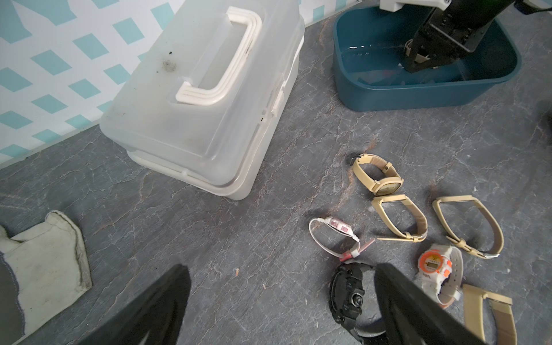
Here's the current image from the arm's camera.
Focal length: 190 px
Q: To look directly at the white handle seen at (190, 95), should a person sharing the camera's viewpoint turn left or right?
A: Left
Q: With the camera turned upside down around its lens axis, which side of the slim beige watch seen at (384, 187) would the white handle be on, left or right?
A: Right
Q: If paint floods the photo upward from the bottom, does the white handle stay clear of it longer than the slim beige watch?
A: Yes
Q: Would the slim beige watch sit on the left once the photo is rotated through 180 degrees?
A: Yes
